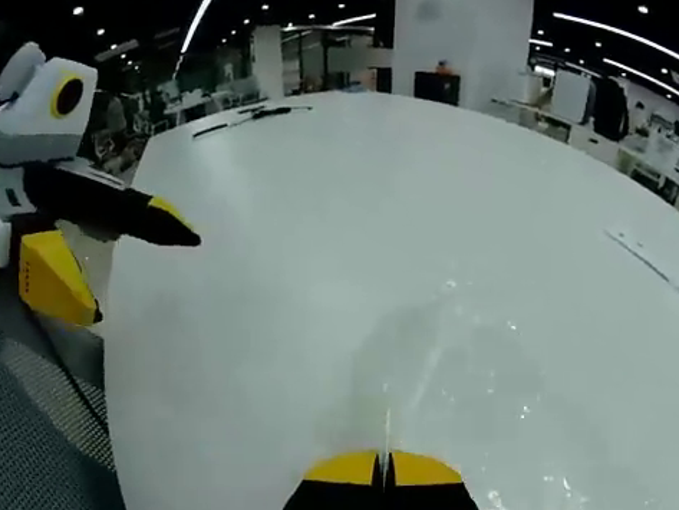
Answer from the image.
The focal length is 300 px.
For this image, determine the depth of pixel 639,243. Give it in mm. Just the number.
290

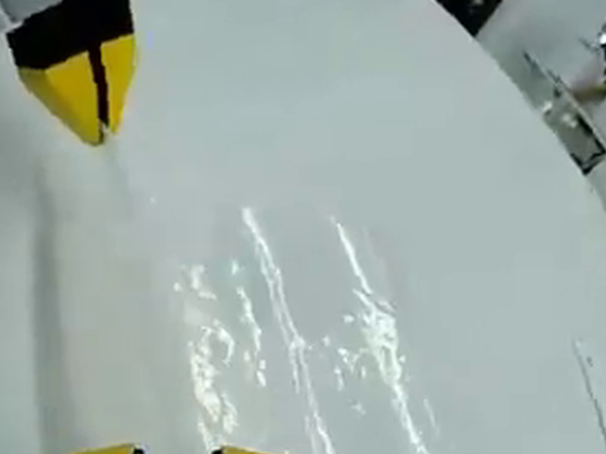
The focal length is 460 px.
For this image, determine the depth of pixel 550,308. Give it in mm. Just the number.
461

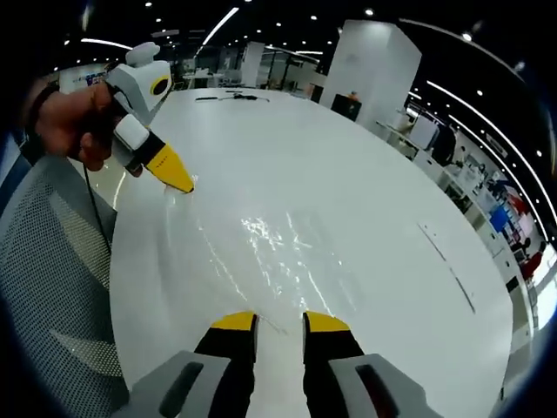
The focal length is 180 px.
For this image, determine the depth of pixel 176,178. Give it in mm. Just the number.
144

